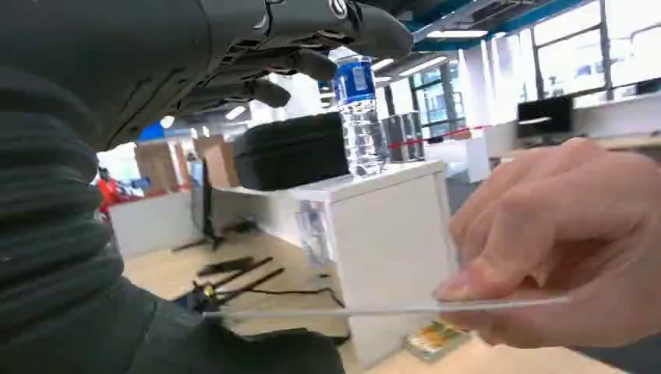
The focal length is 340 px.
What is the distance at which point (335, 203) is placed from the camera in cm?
42.8

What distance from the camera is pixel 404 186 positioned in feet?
1.56

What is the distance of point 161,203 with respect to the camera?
1.31 metres

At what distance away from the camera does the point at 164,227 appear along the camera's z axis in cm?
130.9

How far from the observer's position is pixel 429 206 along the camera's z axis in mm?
491

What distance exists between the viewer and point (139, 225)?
128.3 centimetres

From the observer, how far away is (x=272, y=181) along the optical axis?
53.3 centimetres
